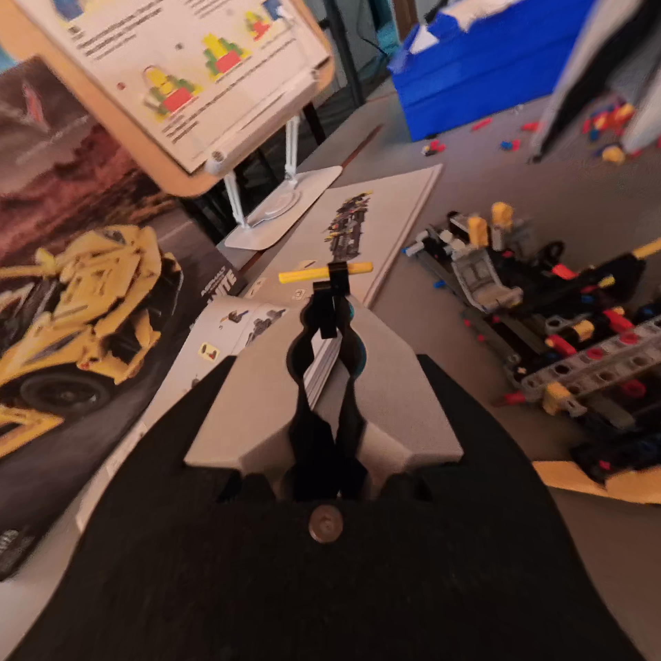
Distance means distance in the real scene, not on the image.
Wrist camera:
Checking: how far is the point at <436, 148> from the point at <294, 311>? Answer in a sentence. -> They're about 39.7 cm apart.
From the camera, how far is the point at <75, 269>? Answer in a sentence. -> I'd say 26.0 cm.
How far back from the lens is the point at <371, 66>? Tell me briefly. -> Maybe 410.7 cm.
I'd like the distance from the camera to the point at <60, 203>. Tell me briefly. -> About 24.6 cm from the camera.
The point at <436, 148> is it farther from camera than the point at <30, 155>? -> Yep
Can you tell how far the point at <547, 222> is from the camera? Tell me briefly. -> About 22.9 cm.
Say the depth of the point at <294, 311>. Answer in a sentence. -> The depth is 12.1 cm.
